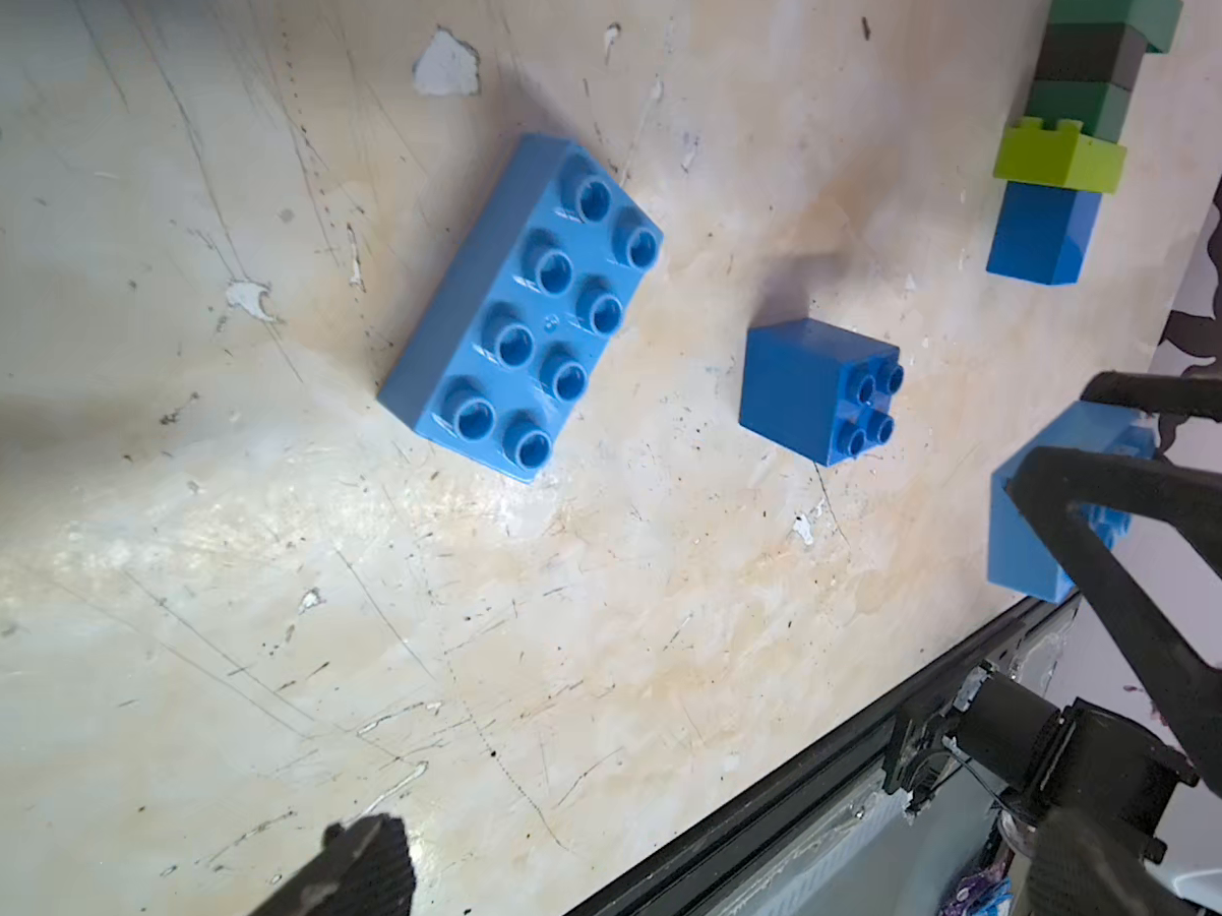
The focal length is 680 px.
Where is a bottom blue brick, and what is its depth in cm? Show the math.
Pixel: (1046, 219)
Opposite edges: (998, 222), (1089, 244)
Size in pixels = √((1089 − 998)² + (244 − 222)²) = 94 px
Real size ≈ 4.0 cm
Depth = focal length × real size ÷ size in pixels = 680 × 4.0 ÷ 94 = 28.9 cm
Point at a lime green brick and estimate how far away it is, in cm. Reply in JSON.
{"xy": [1046, 155], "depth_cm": 28.1}
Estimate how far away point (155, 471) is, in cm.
12.1
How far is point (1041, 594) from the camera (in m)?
0.182
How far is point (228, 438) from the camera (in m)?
0.128
